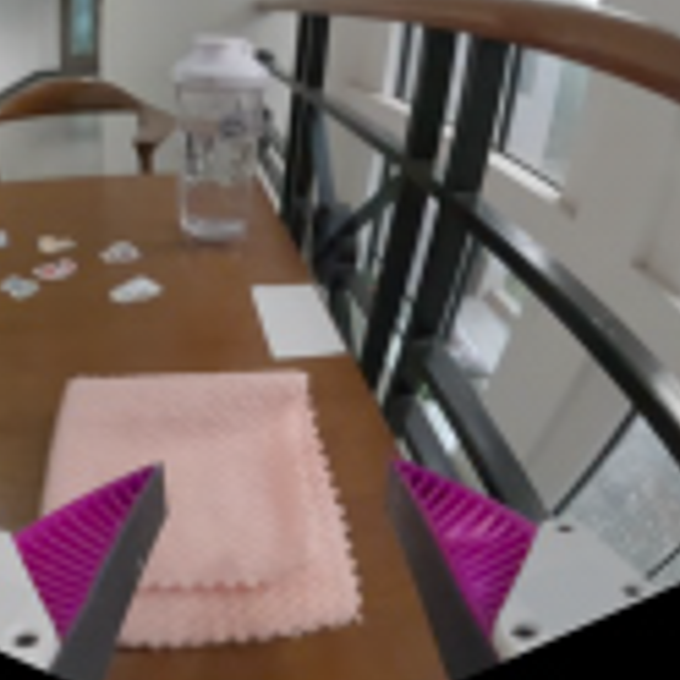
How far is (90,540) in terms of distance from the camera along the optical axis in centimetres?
9.8

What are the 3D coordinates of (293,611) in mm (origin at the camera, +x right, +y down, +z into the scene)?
(-17, 135, 210)

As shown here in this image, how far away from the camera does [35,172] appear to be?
2.970m

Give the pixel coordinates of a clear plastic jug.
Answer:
(222, 145)

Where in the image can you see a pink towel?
(233, 496)

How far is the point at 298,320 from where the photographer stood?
404 millimetres

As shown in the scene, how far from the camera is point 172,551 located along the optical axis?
22.1 cm

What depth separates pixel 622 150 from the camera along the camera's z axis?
8.743 ft

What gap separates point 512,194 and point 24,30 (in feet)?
20.783

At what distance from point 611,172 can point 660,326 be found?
1094 mm

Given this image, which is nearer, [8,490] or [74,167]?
[8,490]

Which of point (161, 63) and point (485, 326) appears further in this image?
point (485, 326)

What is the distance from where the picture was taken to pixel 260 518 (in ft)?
0.815

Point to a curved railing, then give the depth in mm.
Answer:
[605, 41], 232 mm

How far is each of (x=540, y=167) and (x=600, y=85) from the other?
4.024 feet

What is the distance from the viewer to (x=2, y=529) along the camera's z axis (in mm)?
201

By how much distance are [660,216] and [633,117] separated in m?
0.681

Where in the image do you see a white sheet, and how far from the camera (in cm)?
[298, 320], 40.4 cm

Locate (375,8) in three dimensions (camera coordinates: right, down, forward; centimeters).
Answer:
(6.4, -42.9, 52.2)

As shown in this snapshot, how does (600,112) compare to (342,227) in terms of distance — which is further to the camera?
(600,112)

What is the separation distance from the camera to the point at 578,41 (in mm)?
254
